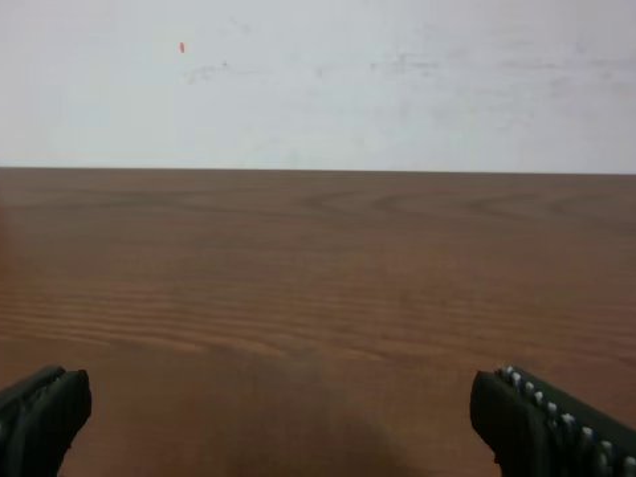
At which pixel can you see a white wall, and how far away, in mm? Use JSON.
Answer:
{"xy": [319, 80], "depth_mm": 557}

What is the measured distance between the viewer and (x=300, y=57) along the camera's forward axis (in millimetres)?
543

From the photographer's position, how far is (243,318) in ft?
1.16

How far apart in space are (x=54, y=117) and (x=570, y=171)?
72.8cm

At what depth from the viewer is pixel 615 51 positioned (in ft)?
1.76

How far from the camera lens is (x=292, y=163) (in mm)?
617

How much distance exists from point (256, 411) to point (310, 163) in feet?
1.32

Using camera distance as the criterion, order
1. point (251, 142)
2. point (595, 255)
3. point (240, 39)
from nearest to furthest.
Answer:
point (595, 255)
point (240, 39)
point (251, 142)

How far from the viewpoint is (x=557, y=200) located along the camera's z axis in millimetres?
546

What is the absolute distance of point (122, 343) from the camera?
32.6cm

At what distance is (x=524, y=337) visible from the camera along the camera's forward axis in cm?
34.4

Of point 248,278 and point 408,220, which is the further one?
point 408,220

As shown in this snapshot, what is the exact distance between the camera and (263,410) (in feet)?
0.92

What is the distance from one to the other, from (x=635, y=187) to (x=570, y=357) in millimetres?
364

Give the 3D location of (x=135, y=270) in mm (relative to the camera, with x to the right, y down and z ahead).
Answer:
(-178, 32, 408)

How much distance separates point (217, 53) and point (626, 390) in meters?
0.53

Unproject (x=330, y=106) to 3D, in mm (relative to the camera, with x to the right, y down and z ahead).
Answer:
(16, -175, 574)

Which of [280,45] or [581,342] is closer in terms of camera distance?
[581,342]
